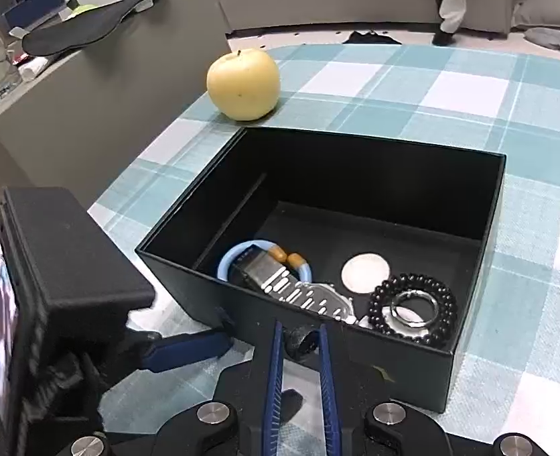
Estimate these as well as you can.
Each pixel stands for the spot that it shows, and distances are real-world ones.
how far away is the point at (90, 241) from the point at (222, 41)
52.1 cm
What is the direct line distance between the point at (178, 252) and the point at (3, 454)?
16.9 cm
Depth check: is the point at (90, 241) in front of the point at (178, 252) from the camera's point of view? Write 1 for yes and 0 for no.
1
